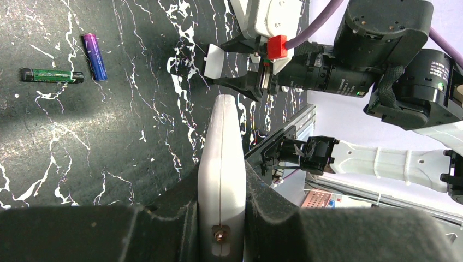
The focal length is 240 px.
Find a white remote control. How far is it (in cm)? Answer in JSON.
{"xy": [221, 136], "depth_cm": 10.7}
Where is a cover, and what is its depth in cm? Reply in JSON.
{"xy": [214, 60], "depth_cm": 36.1}
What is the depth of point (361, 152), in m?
0.49
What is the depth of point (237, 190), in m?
0.08
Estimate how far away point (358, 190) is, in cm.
82.2
